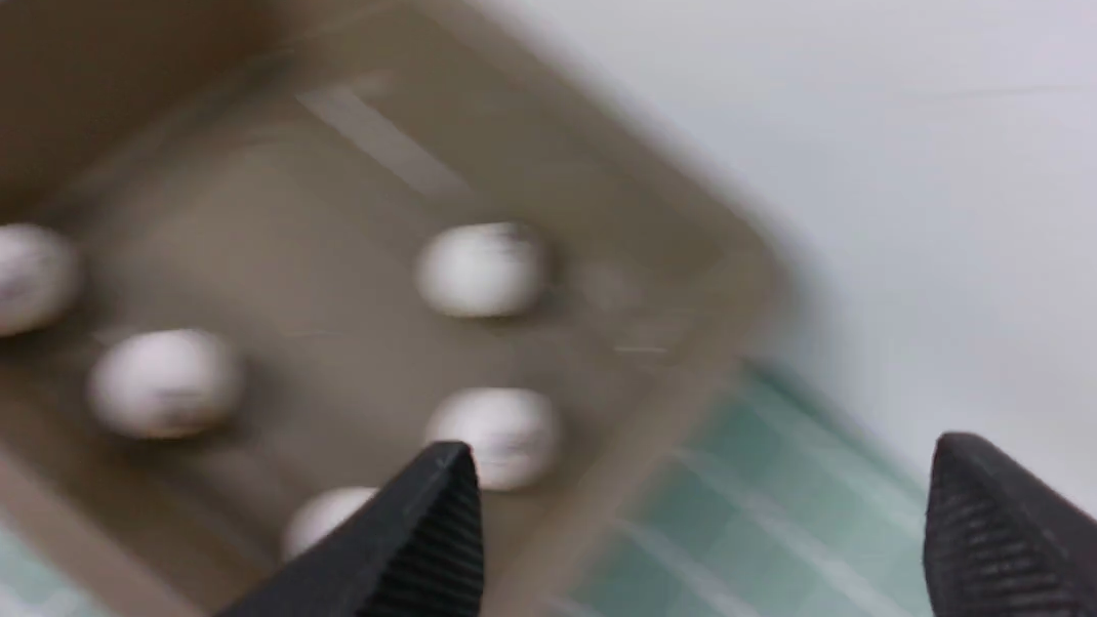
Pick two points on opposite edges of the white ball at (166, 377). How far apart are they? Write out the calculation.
True span ~ 3.9 cm
Edge pixels: (166, 331), (166, 438)
Span in pixels = 438 - 331 = 107 px
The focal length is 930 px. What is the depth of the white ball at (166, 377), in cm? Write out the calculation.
Distance = focal length * true span / span in pixels = 930 * 3.9 / 107 = 33.9 cm
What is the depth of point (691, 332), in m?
0.40
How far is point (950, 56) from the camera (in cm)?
24.9
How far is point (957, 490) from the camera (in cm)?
10.7
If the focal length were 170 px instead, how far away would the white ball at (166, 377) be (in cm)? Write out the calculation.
Distance = focal length * true span / span in pixels = 170 * 3.9 / 107 = 6.2 cm
